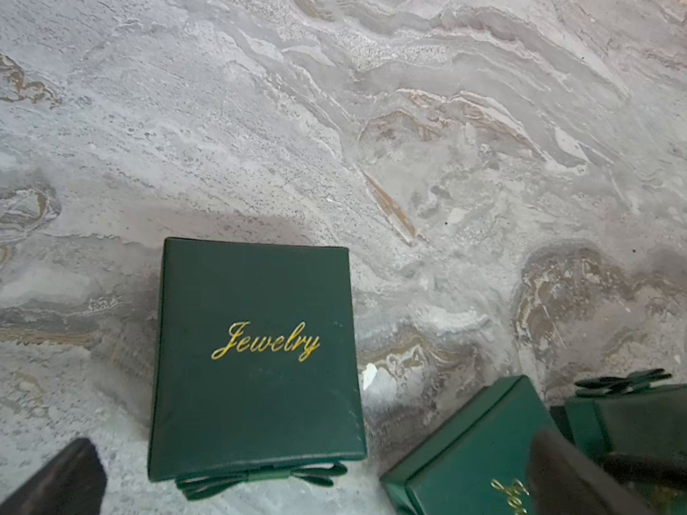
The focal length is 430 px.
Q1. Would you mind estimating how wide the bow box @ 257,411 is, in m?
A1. That'd be about 0.081 m.

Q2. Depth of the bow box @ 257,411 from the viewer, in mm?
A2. I'd say 165 mm.

